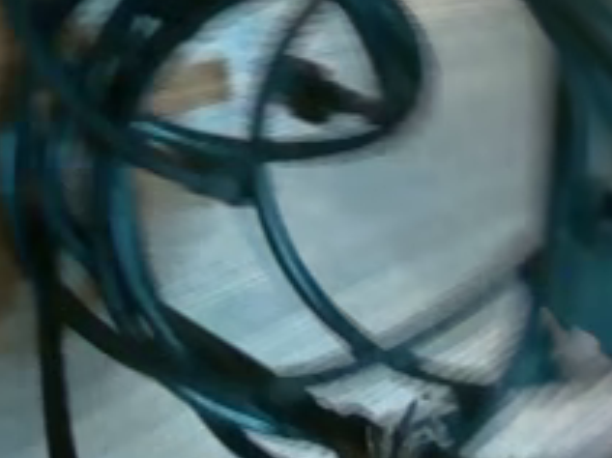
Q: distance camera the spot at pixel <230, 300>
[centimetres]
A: 26 cm
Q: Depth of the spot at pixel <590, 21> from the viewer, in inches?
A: 7 in
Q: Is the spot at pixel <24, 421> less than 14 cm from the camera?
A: no
